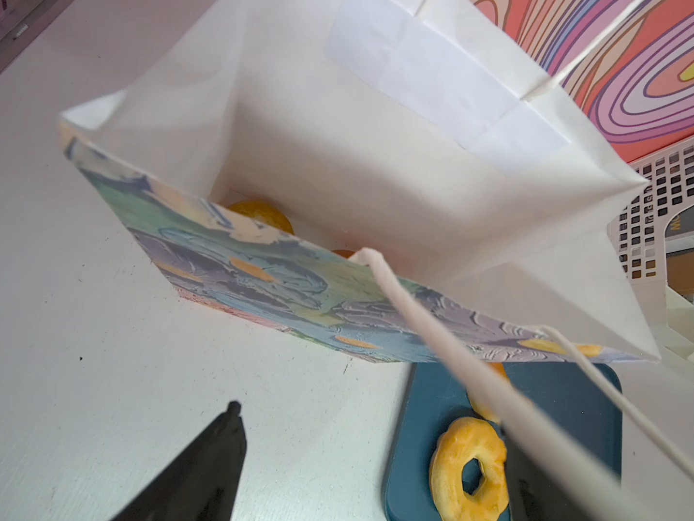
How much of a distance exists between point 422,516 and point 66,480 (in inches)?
12.43

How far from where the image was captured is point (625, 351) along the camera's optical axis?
0.12 meters

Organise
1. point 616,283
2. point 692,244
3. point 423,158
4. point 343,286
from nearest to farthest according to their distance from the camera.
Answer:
point 343,286 → point 616,283 → point 423,158 → point 692,244

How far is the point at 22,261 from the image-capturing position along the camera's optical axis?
0.913ft

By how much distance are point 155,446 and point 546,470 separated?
1.017 feet

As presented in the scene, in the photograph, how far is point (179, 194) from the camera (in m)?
0.08

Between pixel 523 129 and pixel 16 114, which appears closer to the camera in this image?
pixel 523 129

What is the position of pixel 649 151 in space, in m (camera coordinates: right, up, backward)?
(0.572, 0.192, -0.566)

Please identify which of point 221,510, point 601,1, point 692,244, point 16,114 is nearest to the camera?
point 221,510

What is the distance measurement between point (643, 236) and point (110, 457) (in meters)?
0.76

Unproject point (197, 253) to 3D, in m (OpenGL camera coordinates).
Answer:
(-0.057, 0.003, -0.130)

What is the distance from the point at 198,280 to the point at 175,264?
2.1 centimetres

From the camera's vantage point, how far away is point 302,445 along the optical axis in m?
0.32

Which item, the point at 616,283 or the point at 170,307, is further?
the point at 170,307

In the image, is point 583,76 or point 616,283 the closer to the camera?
point 616,283

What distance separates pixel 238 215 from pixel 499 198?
0.18 metres

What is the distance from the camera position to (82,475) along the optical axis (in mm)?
266

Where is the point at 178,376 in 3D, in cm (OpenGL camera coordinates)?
(-14.6, -9.4, -29.9)

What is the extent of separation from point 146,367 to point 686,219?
748mm

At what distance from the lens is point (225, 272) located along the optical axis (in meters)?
0.15

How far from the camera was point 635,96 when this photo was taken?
500 millimetres

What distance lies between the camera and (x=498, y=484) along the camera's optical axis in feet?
1.16

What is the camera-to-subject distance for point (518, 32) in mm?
484
